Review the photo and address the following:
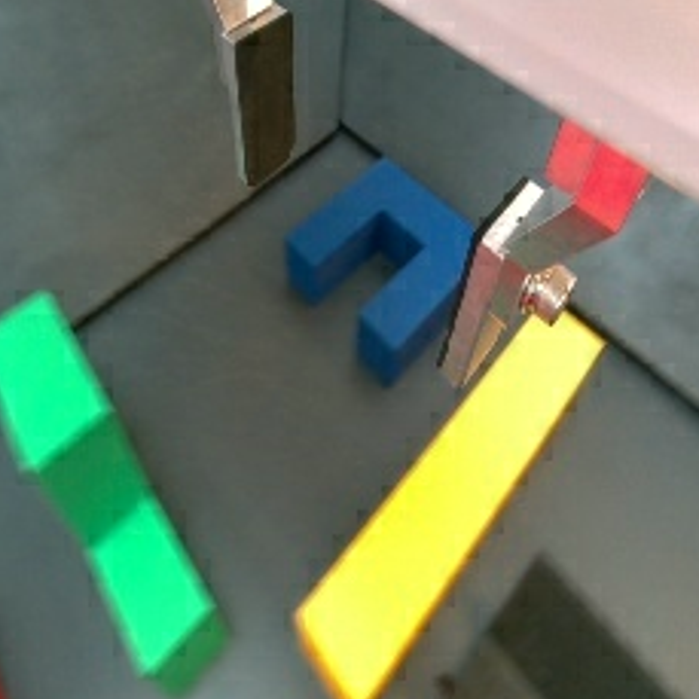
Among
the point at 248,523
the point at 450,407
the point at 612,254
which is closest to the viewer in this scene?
the point at 248,523

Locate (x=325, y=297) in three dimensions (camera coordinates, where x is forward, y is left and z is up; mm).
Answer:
(334, 17, 27)

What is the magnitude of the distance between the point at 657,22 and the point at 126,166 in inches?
12.97

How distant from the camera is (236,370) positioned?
30.3 centimetres

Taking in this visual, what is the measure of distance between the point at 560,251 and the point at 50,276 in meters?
0.31

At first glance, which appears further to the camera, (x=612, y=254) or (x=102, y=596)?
(x=612, y=254)

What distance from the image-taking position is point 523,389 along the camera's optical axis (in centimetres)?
26.1

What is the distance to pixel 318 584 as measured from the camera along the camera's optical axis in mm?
244

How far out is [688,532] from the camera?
26.8 cm

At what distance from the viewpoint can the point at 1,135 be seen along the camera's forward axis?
0.905 feet

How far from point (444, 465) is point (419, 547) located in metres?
0.04

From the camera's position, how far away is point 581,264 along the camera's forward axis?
331mm

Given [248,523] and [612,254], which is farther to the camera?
[612,254]

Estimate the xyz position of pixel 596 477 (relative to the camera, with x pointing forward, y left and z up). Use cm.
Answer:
(28.1, -14.1, -5.5)

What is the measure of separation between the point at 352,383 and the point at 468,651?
0.422ft

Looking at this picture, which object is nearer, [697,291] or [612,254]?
[697,291]

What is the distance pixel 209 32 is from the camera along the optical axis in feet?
1.13

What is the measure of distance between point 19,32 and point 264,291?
19.2cm

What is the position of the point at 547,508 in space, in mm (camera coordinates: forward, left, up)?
(270, -110, -66)

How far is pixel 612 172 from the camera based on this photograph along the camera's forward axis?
91mm

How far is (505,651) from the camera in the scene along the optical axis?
22.7 cm

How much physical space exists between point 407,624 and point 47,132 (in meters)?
0.30

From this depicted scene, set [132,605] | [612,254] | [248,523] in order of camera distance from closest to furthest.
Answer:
1. [132,605]
2. [248,523]
3. [612,254]
